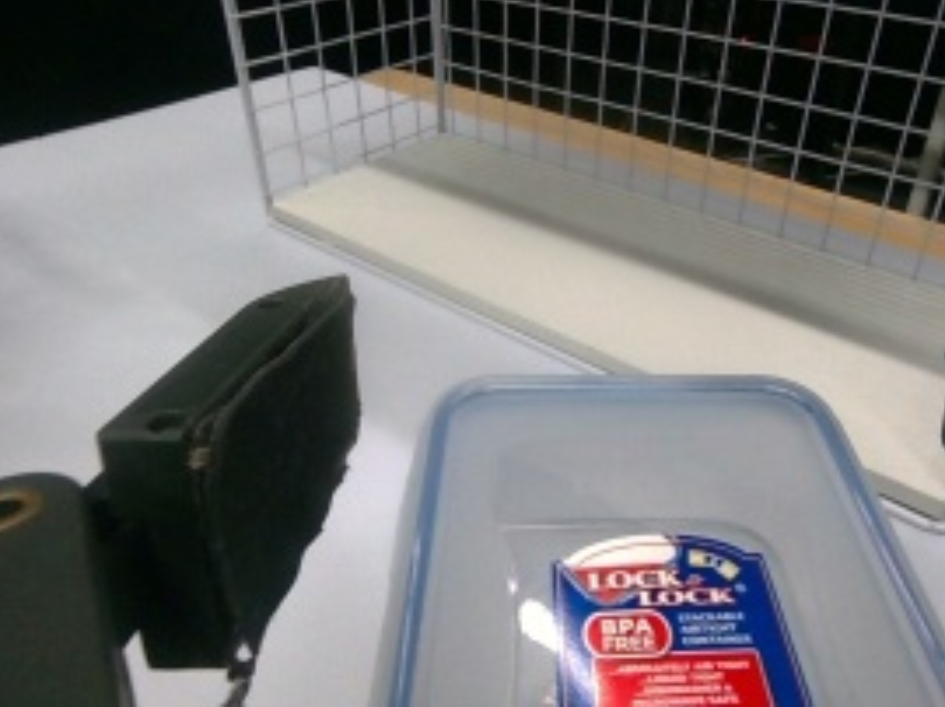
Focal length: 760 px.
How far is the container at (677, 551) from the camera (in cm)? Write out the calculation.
Physical size ~ 12.4 cm
Edge pixels: (407, 542), (894, 542)
Apparent size = 894 - 407 = 487 px
Depth = focal length * physical size / apparent size = 760 * 12.4 / 487 = 19.4 cm
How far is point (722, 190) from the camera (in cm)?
50.6
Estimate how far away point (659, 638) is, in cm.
16.6
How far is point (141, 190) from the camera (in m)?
0.493
